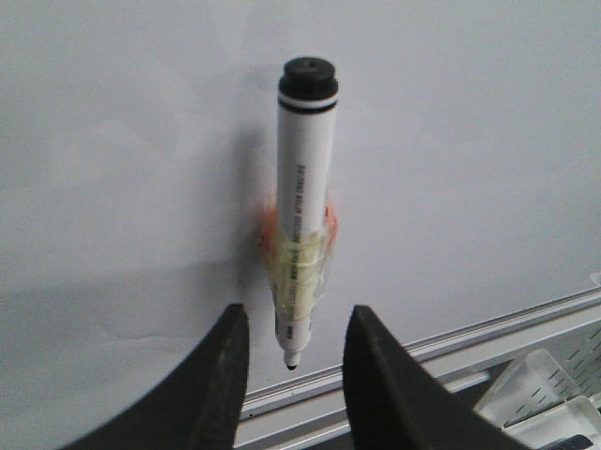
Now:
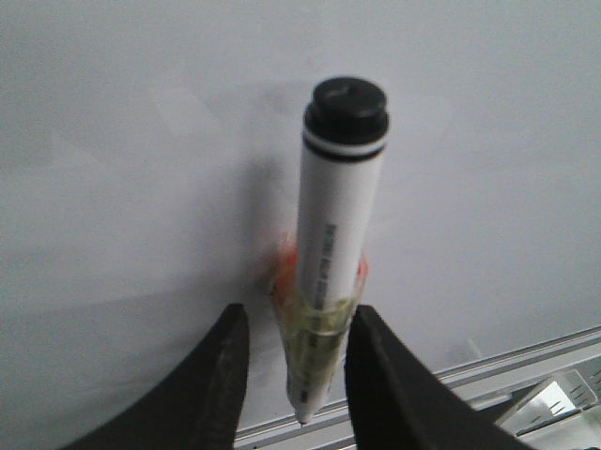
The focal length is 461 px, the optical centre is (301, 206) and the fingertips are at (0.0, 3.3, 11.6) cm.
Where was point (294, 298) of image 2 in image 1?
[277, 238]
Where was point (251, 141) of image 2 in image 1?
[239, 112]
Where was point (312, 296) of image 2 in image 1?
[290, 231]
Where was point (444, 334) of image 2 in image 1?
[412, 301]
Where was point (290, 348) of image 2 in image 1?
[276, 287]
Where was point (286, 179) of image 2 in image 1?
[268, 144]
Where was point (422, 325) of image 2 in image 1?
[390, 291]
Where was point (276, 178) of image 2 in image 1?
[260, 144]
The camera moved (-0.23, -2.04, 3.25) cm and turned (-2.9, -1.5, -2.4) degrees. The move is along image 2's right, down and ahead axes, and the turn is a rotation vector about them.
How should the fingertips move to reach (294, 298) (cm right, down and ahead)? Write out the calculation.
In image 1: (277, 238)
Lens distortion: small
Corrected for the turn = (277, 238) rotated by (2.9, 1.5, 2.4) degrees = (288, 214)
Disparity in y = 214 − 298 = -84 px
Pixels from centre = 214 − 206 = 8 px
Depth = (focal length × move down − pixels from centre × move ahead) ÷ disparity = (461 × (-2.04) − 8 × 3.25) ÷ (-84) = (-940.44 − 26) ÷ (-84) = -966.44 ÷ (-84) = 11.5 cm
Right of the camera = (x − centre x) × depth ÷ focal length = (294 − 301) × 11.5 ÷ 461 = -0.2 cm
Down from the camera = (y − centre y) × depth ÷ focal length = (298 − 206) × 11.5 ÷ 461 = 2.3 cm
Offset = (right, down, depth) − fingertips = (-0.2, 2.3, 11.5) − (0.0, 3.3, 11.6) = (-0.2, -1.0, -0.1) cm
Between the fingers? yes
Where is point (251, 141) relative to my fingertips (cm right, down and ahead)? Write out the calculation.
In image 1: (239, 112)
Lens distortion: small
Corrected for the turn = (239, 112) rotated by (2.9, 1.5, 2.4) degrees = (255, 85)
Disparity in y = 85 − 141 = -56 px
Pixels from centre = 85 − 206 = -121 px
Depth = (focal length × move down − pixels from centre × move ahead) ÷ disparity = (461 × (-2.04) − (-121) × 3.25) ÷ (-56) = (-940.44 − (-393.25)) ÷ (-56) = -547.19 ÷ (-56) = 9.8 cm
Right of the camera = (x − centre x) × depth ÷ focal length = (251 − 301) × 9.8 ÷ 461 = -1.1 cm
Down from the camera = (y − centre y) × depth ÷ focal length = (141 − 206) × 9.8 ÷ 461 = -1.4 cm
Offset = (right, down, depth) − fingertips = (-1.1, -1.4, 9.8) − (0.0, 3.3, 11.6) = (-1.1, -4.7, -1.8) cm
Between the fingers? no
